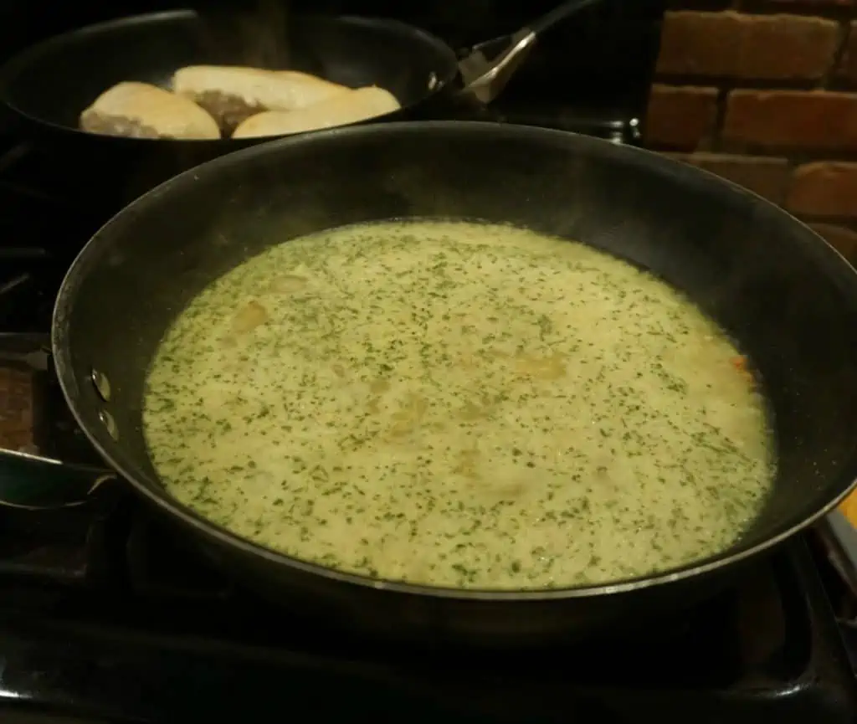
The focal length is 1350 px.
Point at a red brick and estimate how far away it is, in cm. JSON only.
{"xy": [746, 45], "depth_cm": 145.6}
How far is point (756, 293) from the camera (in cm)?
118.7
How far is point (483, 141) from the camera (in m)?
1.293
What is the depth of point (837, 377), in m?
1.077
